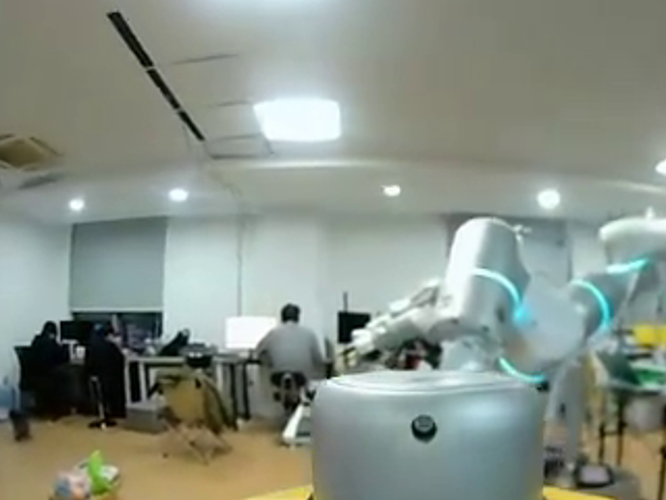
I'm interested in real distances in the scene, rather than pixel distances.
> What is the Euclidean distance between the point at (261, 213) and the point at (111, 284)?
211 centimetres.
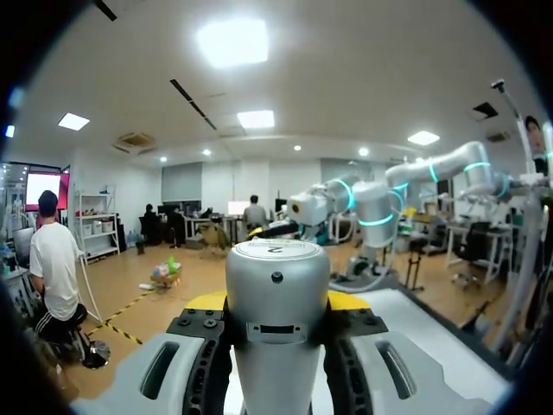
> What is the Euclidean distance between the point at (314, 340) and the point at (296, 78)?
246 centimetres.
